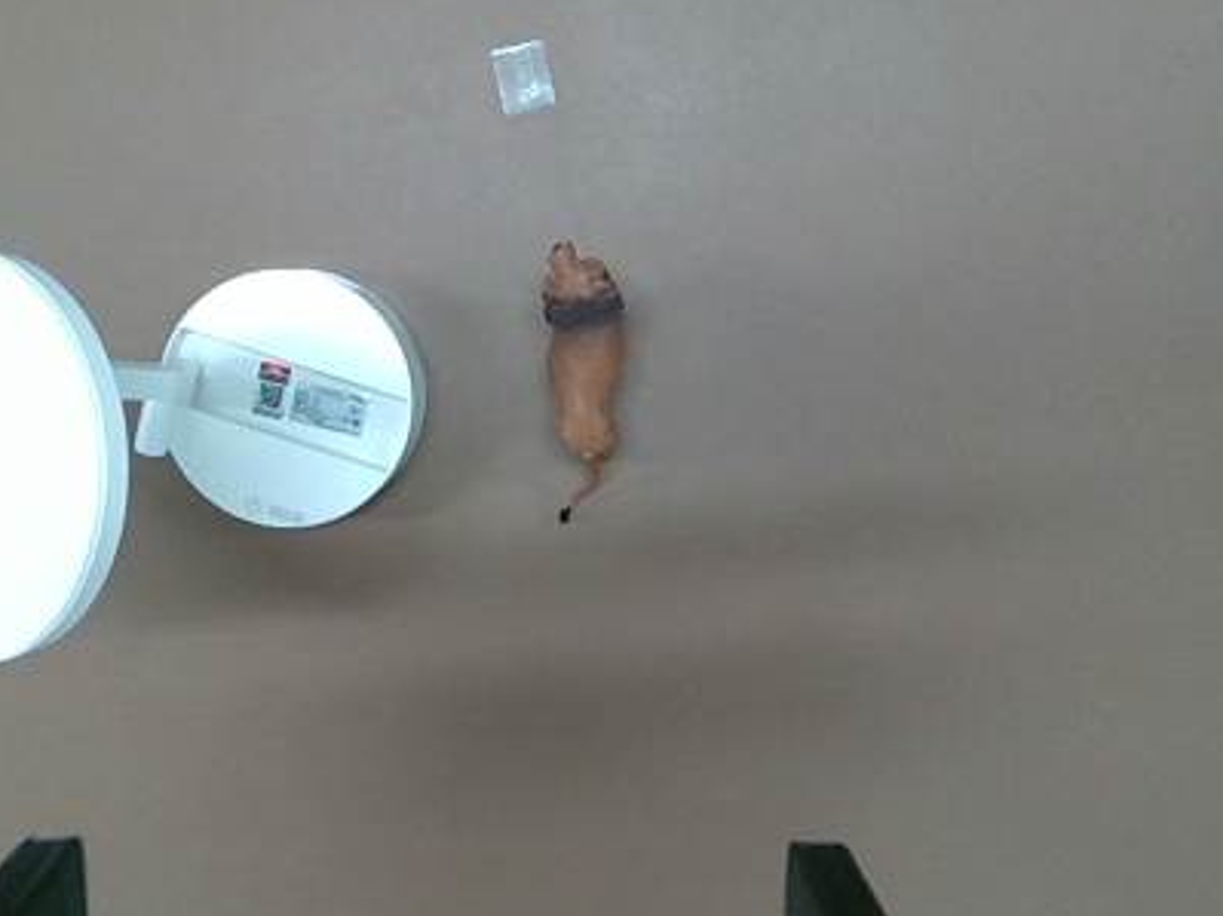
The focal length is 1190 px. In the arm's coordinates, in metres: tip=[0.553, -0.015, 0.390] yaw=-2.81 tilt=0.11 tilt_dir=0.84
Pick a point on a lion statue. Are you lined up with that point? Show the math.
Lion statue: at (590, 372)
Spot straight below the gripper: (571, 443)
Error right in the picture ≈ 0.009 m
Error up in the picture ≈ 0.034 m
Picture right, in the arm's axes = (cos(yaw), sin(yaw)) = (cos(-2.81), sin(-2.81)) = (-0.946, -0.326)
Picture up, in the arm's axes = (-sin(yaw), cos(yaw)) = (0.326, -0.946)
Move = error right × picture right + error up × picture up = 0.009 × (-0.946, -0.326) + 0.034 × (0.326, -0.946) = (0.003, -0.035) m
New position = tip + move = (0.553, -0.015) + (0.003, -0.035) = (0.556, -0.050) m
Distance to move = √(0.003² + (-0.035)²) = 0.035 m
Lined up (within 0.02 m)? 0.035 ≥ 0.02, so no
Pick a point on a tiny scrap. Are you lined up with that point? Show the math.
Tiny scrap: at (525, 78)
Spot straight below the gripper: (571, 443)
Error right in the picture ≈ -0.021 m
Error up in the picture ≈ 0.164 m
Picture right, in the arm's axes = (cos(yaw), sin(yaw)) = (cos(-2.81), sin(-2.81)) = (-0.946, -0.326)
Picture up, in the arm's axes = (-sin(yaw), cos(yaw)) = (0.326, -0.946)
Move = error right × picture right + error up × picture up = -0.021 × (-0.946, -0.326) + 0.164 × (0.326, -0.946) = (0.073, -0.148) m
New position = tip + move = (0.553, -0.015) + (0.073, -0.148) = (0.626, -0.163) m
Distance to move = √(0.073² + (-0.148)²) = 0.165 m
Lined up (within 0.02 m)? 0.165 ≥ 0.02, so no
